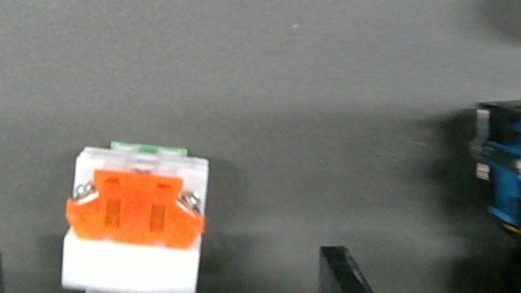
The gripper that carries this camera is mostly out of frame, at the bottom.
What does the arm have to do, in the gripper's frame, to bring its fingertips to the orange-marked button located at column 134, row 254? (in mm) A rough figure will do.

left 6 mm, up 17 mm, back 18 mm

